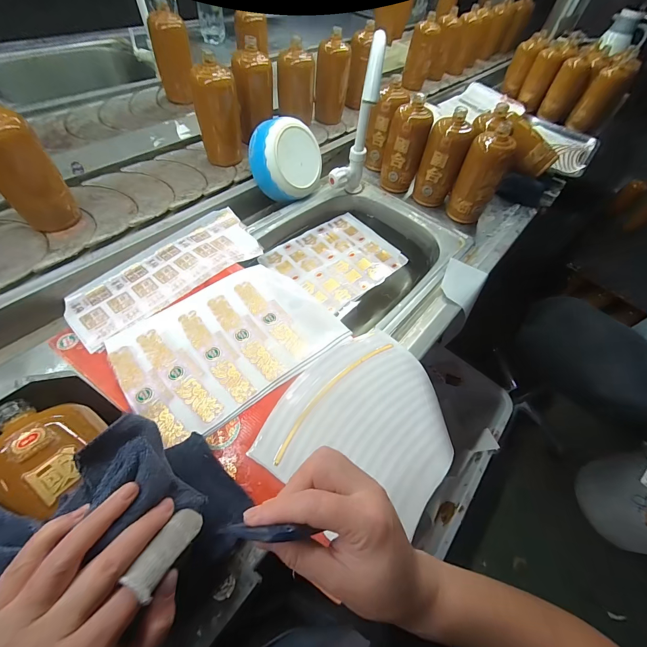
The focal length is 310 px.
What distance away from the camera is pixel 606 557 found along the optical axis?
1017 millimetres

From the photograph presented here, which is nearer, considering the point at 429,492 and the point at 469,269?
the point at 429,492

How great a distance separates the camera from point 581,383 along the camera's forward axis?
0.93 m

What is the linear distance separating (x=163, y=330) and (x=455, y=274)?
0.51 meters

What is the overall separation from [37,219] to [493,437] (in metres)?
1.09

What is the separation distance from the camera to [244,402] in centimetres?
40.7

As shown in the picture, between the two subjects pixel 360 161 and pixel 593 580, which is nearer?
pixel 360 161

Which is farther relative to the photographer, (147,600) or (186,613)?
(186,613)

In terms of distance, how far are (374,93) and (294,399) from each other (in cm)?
43.2

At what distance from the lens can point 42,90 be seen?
970 mm

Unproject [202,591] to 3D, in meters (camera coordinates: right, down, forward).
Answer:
(-0.113, 0.250, 0.289)

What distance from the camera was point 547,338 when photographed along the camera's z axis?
0.97m

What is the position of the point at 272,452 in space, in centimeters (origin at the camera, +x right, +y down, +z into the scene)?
(-6.1, 15.5, 37.2)

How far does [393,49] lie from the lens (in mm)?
1173

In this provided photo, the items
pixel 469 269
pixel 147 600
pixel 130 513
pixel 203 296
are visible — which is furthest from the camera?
pixel 469 269

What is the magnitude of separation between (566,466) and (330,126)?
1.35 m

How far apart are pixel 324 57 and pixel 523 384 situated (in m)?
1.21

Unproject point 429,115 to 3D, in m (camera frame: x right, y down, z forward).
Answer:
(0.217, -0.426, 0.636)

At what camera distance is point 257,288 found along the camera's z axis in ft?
1.67

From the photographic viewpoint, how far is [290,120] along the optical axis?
1.971 feet

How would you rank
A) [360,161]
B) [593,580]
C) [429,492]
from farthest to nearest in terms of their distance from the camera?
1. [593,580]
2. [360,161]
3. [429,492]

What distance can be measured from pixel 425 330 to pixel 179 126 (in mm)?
730

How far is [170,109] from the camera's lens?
2.726 feet
